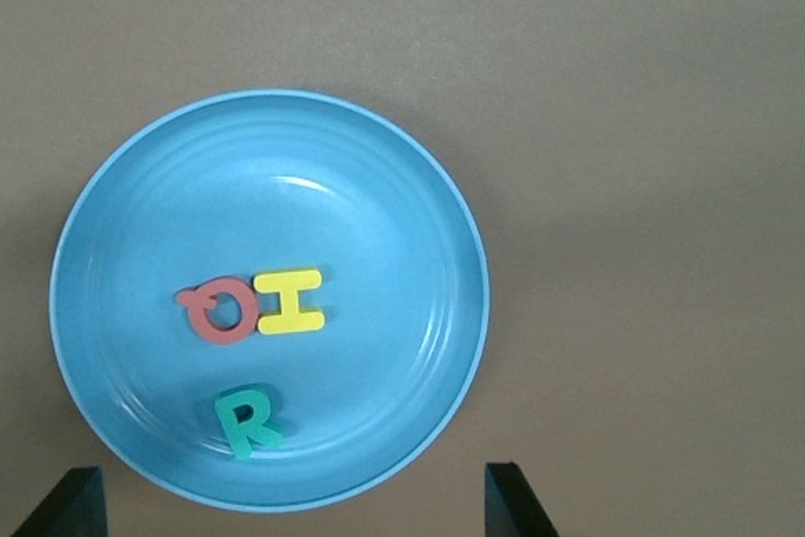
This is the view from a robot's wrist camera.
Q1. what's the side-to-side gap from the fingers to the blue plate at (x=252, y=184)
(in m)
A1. 0.028m to the left

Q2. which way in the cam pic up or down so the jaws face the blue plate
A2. Up

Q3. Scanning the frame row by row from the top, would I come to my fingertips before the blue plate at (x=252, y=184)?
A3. No

